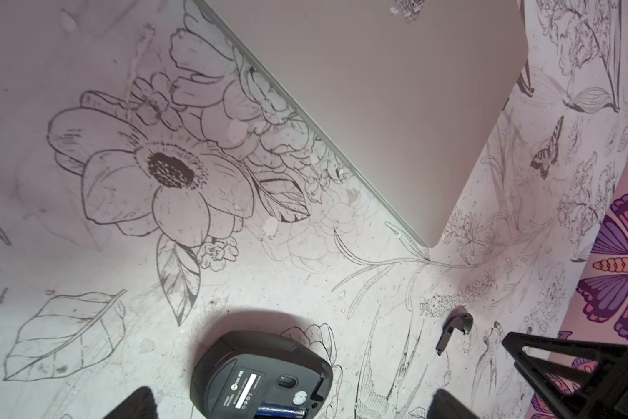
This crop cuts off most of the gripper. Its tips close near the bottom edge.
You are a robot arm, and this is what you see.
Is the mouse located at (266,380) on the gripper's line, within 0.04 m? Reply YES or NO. NO
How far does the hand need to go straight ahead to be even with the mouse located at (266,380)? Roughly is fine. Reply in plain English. The along-axis distance from the fingertips to the mouse located at (266,380) works out to 2 in.
